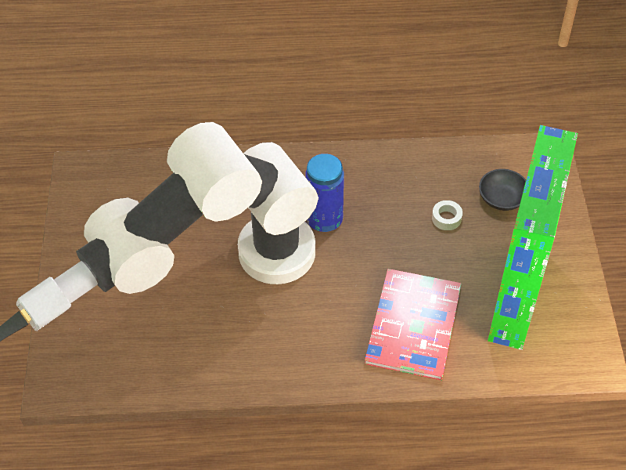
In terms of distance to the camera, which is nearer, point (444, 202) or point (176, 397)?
point (176, 397)

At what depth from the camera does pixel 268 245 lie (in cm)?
177.8

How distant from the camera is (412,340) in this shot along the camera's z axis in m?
1.739

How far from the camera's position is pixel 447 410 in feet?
7.951

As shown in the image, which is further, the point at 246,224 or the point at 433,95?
the point at 433,95

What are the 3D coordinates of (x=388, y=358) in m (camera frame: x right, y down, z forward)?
(0.120, 0.195, 1.720)

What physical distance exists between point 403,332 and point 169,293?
0.395 metres

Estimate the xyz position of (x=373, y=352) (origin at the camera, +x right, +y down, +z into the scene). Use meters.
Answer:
(0.097, 0.187, 1.726)

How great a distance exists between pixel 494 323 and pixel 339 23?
1667mm

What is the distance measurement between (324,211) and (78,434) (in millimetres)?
916

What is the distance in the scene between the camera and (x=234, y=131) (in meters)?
2.926

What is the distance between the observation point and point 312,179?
1780 mm

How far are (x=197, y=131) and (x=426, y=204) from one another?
1.669 ft

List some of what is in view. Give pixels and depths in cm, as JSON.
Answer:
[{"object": "box", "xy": [533, 236], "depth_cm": 150.8}]

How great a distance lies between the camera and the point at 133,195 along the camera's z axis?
76.25 inches

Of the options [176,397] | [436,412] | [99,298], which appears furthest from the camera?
[436,412]

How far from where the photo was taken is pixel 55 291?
1.572 meters

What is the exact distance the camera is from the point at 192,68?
3071mm
